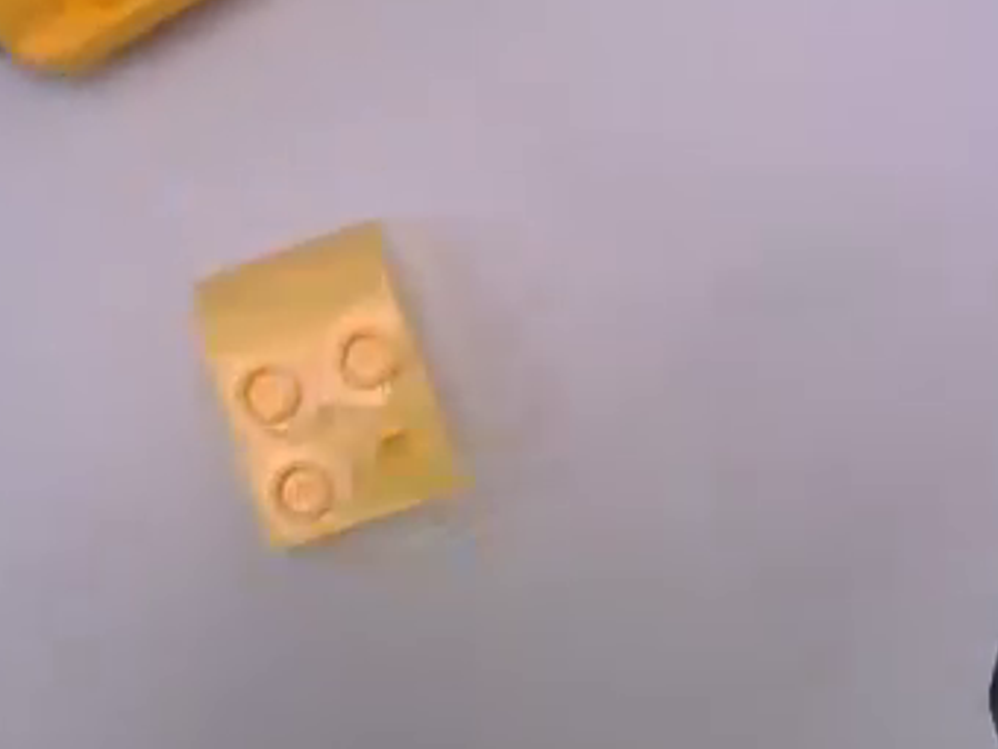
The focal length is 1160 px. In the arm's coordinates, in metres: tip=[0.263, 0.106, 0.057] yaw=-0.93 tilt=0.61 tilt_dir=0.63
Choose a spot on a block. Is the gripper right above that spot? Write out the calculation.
Block: pixel (333, 386)
Spot straight below the gripper: (437, 533)
Gap right in the image ≈ -0.015 m
Gap up in the image ≈ 0.024 m
Image right, in the arm's axes = (cos(yaw), sin(yaw)) = (cos(-0.93), sin(-0.93)) = (0.598, -0.802)
Image up, in the arm's axes = (-sin(yaw), cos(yaw)) = (0.802, 0.598)
Move = gap right * image right + gap up * image up = -0.015 * (0.598, -0.802) + 0.024 * (0.802, 0.598) = (0.010, 0.026) m
Target = tip + move = (0.263, 0.106) + (0.010, 0.026) = (0.273, 0.132) m
Length of the move = sqrt(0.010^2 + 0.026^2) = 0.028 m
Lined up (within 0.02 m)? 0.028 >= 0.02, so no
